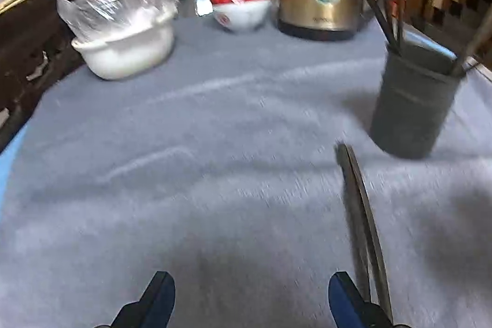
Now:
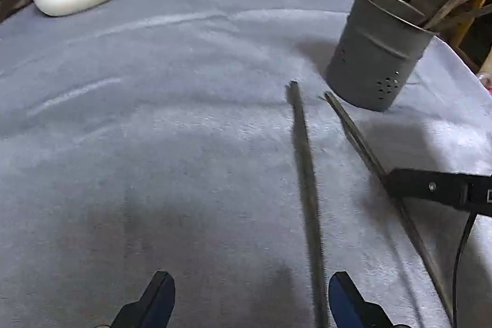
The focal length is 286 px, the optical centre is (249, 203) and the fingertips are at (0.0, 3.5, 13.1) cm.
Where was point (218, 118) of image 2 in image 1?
[276, 184]
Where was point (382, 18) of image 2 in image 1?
[413, 73]
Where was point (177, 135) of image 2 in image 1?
[239, 202]
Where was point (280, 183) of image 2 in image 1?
[334, 242]
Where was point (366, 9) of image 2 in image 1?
[398, 67]
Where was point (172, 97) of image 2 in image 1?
[232, 166]
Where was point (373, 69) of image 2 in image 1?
[410, 122]
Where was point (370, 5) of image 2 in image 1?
[400, 63]
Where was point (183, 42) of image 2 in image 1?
[235, 107]
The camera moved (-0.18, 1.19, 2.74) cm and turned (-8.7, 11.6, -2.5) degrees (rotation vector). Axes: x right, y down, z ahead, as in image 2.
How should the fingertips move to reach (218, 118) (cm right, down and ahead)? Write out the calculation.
Match in image 1: (276, 184)
Lens distortion: too large to triangulate
Depth ≈ 21.3 cm
Right of the camera ≈ -2.4 cm
Down from the camera ≈ -6.6 cm
From the fingertips = (right, down, depth) - fingertips = (-2.4, -6.6, 21.3) - (0.0, 3.5, 13.1) = (-2.4, -10.1, 8.2) cm
Between the fingers? no
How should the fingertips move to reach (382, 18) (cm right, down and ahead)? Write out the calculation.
Match in image 1: (413, 73)
Lens distortion: too large to triangulate
Depth ≈ 16.8 cm
Right of the camera ≈ 10.2 cm
Down from the camera ≈ -14.2 cm
From the fingertips = (right, down, depth) - fingertips = (10.2, -14.2, 16.8) - (0.0, 3.5, 13.1) = (10.2, -17.7, 3.7) cm
Between the fingers? no
